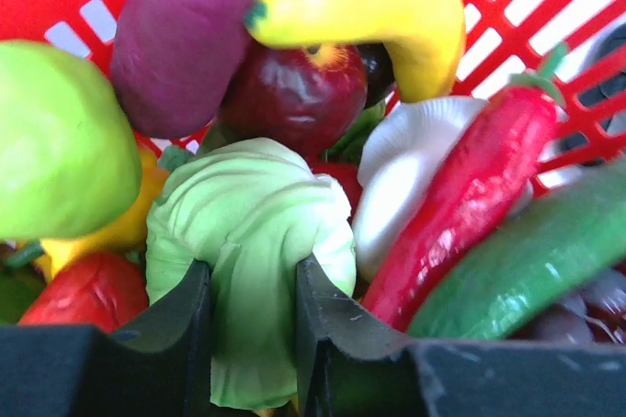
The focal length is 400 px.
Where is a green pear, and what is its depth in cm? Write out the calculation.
Position in the image: (9, 143)
Opposite edges: (3, 241), (22, 40)
Span in pixels = √((22 − 3)² + (241 − 40)²) = 202 px
Actual span ≈ 6.2 cm
Depth = focal length × actual span / span in pixels = 400 × 6.2 / 202 = 12.3 cm
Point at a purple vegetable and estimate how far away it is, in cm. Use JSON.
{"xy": [171, 51], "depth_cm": 12.5}
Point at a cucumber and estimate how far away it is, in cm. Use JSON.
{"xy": [542, 249], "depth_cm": 12.6}
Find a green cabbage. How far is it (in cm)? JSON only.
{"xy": [249, 217], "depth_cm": 12.1}
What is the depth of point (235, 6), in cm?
11.4
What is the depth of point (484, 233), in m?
0.141
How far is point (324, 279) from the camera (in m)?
0.112
